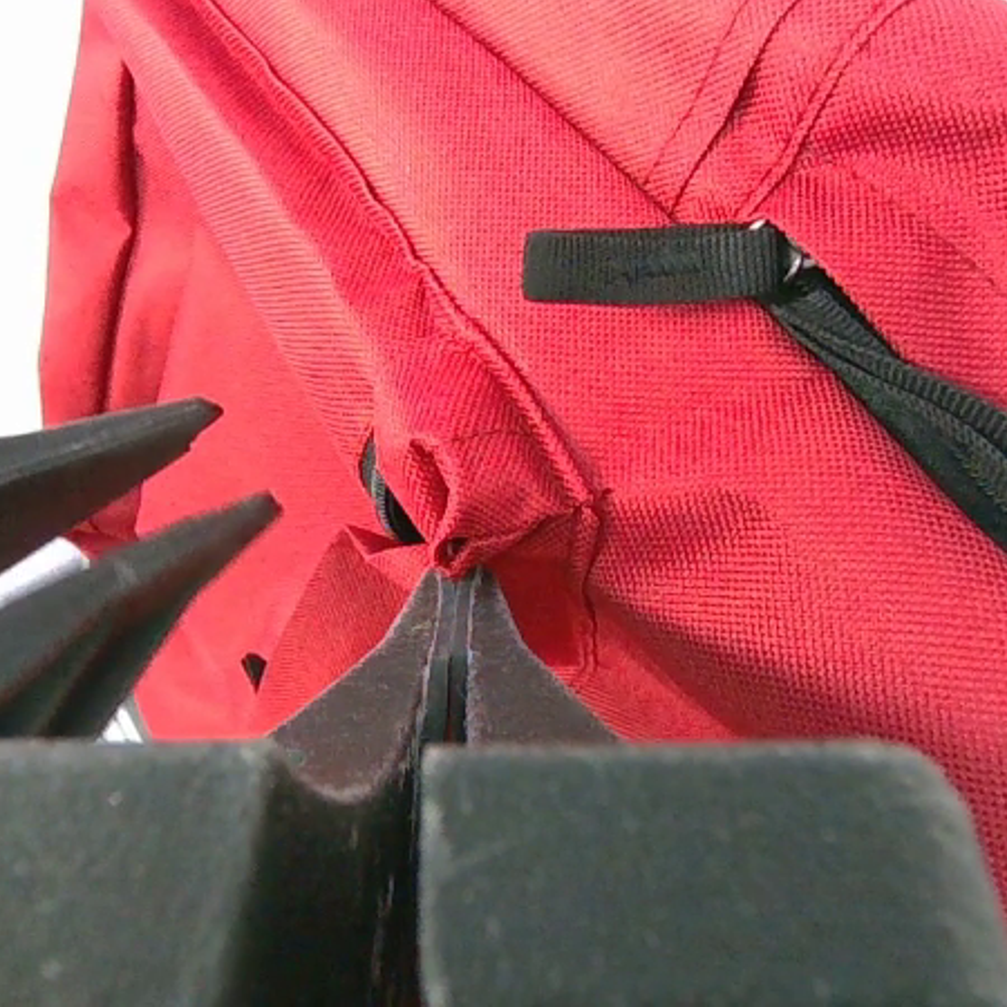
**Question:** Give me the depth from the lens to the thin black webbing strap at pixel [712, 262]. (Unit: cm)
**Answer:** 14.4

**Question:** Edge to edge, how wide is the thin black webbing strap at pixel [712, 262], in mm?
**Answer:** 12

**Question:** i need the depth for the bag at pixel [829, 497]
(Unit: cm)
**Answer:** 13.4

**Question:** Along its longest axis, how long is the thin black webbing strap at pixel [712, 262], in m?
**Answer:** 0.044

